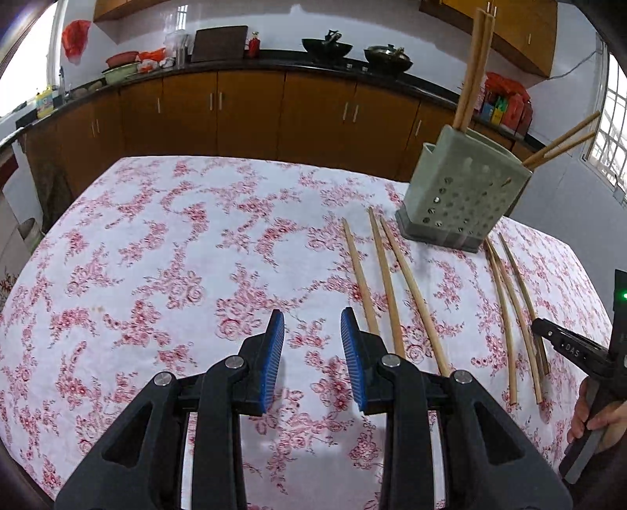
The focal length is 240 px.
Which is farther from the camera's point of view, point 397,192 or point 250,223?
point 397,192

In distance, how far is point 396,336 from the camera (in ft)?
0.582

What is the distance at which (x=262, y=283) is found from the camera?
19.8cm

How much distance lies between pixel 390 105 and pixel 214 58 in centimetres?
128.4

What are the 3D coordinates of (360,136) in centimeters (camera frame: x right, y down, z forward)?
(27.0, -66.7, 123.4)

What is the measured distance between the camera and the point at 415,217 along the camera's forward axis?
0.833ft

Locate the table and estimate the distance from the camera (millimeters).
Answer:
(157, 243), 207 millimeters

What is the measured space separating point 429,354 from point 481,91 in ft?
7.041

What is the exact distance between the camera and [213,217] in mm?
245

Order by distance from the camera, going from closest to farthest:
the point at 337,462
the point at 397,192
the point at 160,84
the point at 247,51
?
the point at 337,462 → the point at 397,192 → the point at 160,84 → the point at 247,51

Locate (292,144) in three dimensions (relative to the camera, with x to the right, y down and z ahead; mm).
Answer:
(-118, -634, 1283)

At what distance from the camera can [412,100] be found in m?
1.049

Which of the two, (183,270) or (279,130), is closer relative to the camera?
(183,270)

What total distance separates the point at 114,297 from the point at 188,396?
15.7 centimetres

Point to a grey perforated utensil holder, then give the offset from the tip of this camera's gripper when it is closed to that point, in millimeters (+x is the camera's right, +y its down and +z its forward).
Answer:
(463,196), offset (164, -98, 92)

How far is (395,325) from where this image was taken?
18.4 cm

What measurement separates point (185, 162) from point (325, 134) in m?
1.089

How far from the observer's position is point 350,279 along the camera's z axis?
0.216 metres

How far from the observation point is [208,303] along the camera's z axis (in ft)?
0.575
